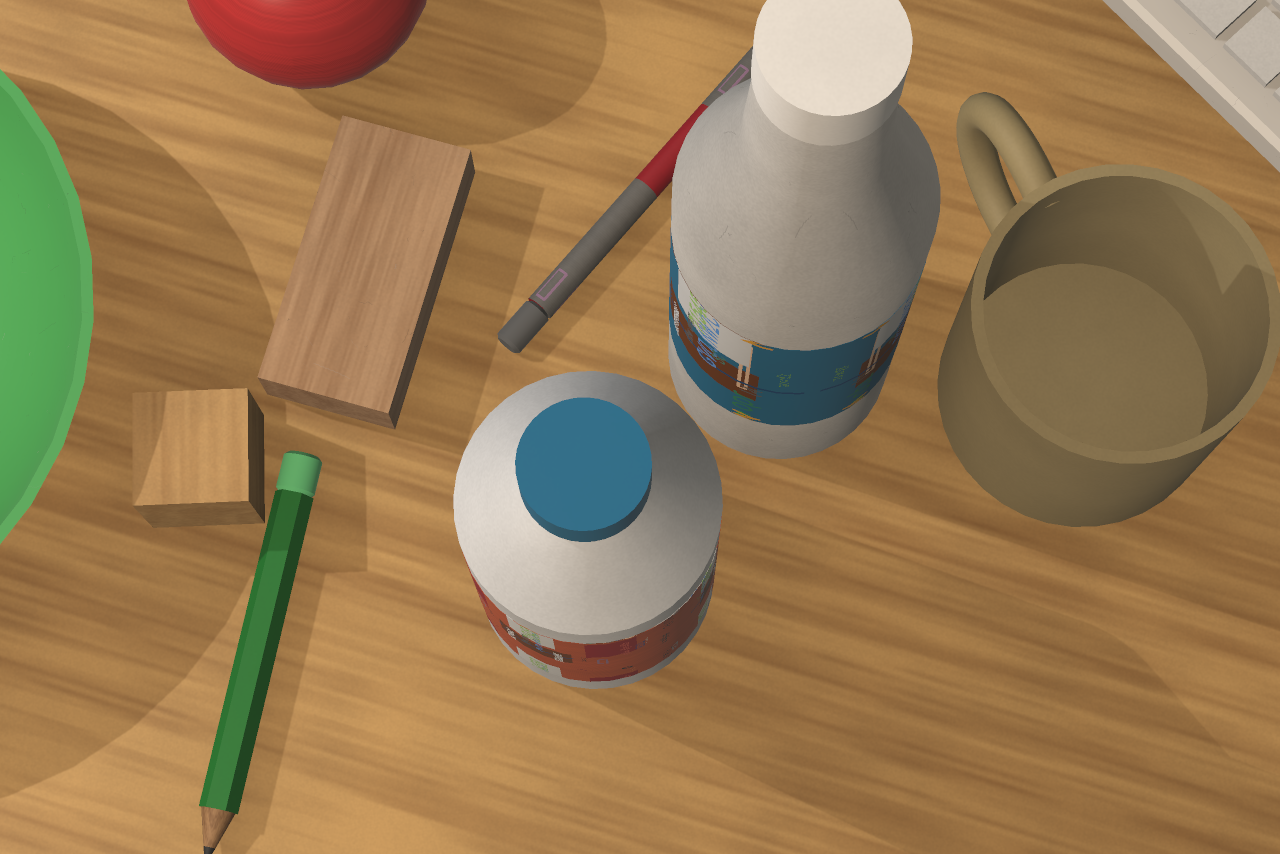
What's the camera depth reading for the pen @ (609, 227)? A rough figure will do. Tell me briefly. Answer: Around 29 inches.
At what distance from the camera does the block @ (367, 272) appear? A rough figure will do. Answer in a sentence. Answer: That's 28 inches.
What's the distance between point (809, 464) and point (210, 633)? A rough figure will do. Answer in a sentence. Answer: It comes to 7 inches.
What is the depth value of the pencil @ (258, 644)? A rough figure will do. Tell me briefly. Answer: Estimated at 28 inches.
